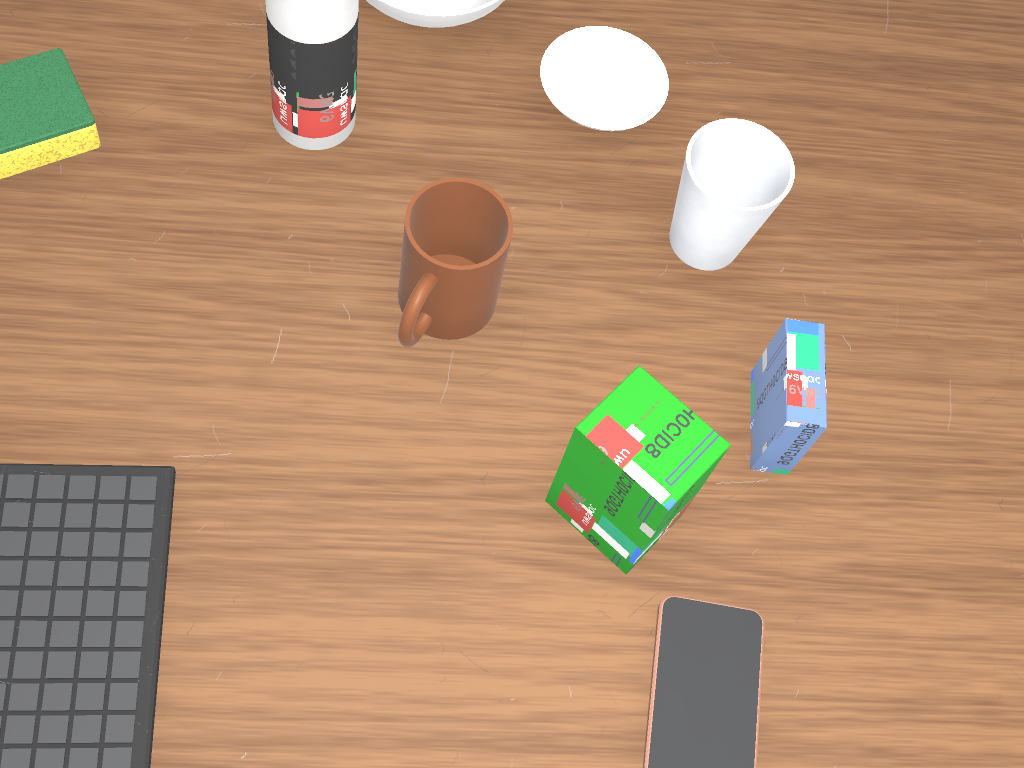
<question>Could you estimate how far the mug at (458, 239) is from the camera?
Options: 433.8 centimeters | 43.6 centimeters | 201.7 centimeters | 93.8 centimeters</question>
<answer>93.8 centimeters</answer>
<question>The point at (398, 435) — depth?
Options: 89.4 centimeters | 28.5 centimeters | 50.4 centimeters</question>
<answer>89.4 centimeters</answer>
<question>The bowl at (604, 78) is how far from the camera?
Options: 47.8 centimeters | 104.8 centimeters | 21.8 centimeters | 9.9 centimeters</question>
<answer>104.8 centimeters</answer>
<question>I need to know: is the box at (634, 468) over 100 centimeters from the camera?
Options: No | Yes</question>
<answer>No</answer>
